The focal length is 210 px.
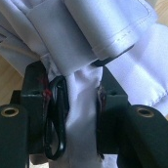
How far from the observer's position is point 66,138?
8.7cm

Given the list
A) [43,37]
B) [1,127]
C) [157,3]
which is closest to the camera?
[1,127]

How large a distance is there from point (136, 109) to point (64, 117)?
2.7cm

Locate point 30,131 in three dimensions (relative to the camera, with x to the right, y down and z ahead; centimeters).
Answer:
(-2.0, 1.8, 7.9)

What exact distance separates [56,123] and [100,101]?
20mm

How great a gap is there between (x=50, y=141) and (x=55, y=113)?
1.2 centimetres

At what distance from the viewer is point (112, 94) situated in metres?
0.084

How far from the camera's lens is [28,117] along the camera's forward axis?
0.234ft

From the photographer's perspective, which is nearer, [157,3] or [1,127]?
[1,127]

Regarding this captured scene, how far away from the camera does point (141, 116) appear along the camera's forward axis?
76 mm

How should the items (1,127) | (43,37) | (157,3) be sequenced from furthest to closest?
(157,3)
(43,37)
(1,127)

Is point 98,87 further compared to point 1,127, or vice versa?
point 98,87

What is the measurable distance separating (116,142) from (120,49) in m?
0.036

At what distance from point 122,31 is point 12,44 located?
0.187ft

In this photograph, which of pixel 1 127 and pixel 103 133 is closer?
pixel 1 127

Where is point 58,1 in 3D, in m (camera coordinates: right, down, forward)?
(-0.010, -0.032, 0.081)

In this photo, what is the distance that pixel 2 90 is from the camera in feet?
0.556

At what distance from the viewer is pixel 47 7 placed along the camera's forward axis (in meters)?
0.081

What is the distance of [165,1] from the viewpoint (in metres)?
0.329

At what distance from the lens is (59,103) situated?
8.6cm

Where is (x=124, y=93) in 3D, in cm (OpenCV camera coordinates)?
(1.5, 0.3, 8.4)

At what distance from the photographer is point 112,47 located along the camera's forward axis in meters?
0.075
